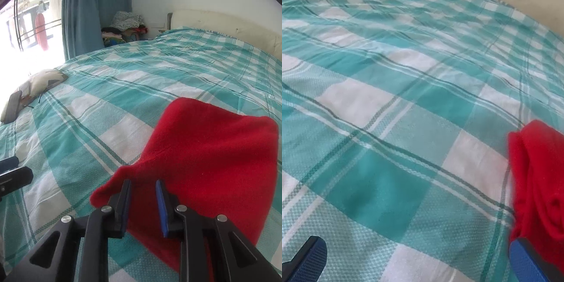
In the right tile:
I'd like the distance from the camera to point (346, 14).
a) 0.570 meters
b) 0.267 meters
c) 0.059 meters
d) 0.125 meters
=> a
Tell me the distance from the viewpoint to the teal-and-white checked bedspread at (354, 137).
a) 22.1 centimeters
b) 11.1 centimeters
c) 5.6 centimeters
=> a
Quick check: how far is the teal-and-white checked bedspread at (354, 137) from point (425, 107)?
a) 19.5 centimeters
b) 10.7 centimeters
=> b
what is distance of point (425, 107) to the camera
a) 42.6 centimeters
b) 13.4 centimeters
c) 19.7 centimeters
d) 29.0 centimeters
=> d
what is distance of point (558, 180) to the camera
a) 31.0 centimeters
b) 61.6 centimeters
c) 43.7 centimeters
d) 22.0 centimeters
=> d
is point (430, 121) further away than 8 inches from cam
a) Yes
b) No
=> a
